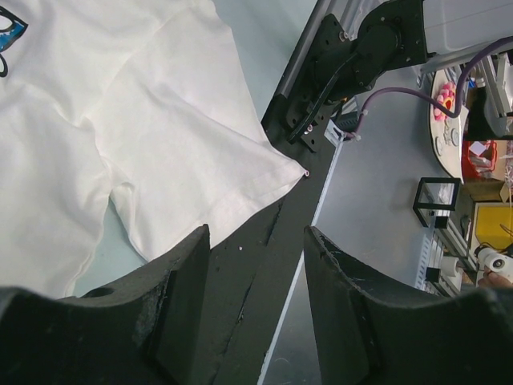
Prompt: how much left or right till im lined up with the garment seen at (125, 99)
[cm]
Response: I'd say 10.4 cm left.

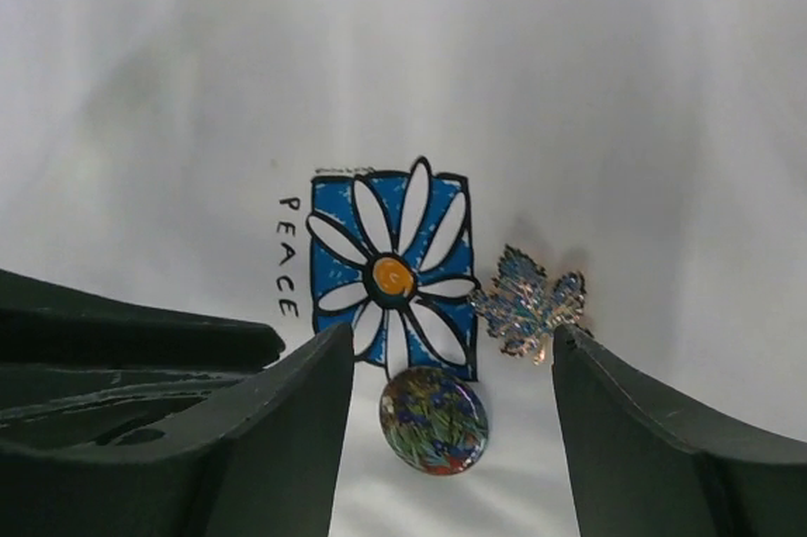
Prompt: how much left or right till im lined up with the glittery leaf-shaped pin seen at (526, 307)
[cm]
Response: I'd say 2.5 cm right.

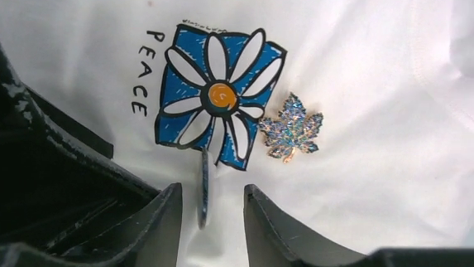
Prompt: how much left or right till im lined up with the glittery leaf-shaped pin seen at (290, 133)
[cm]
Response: I'd say 4.8 cm right.

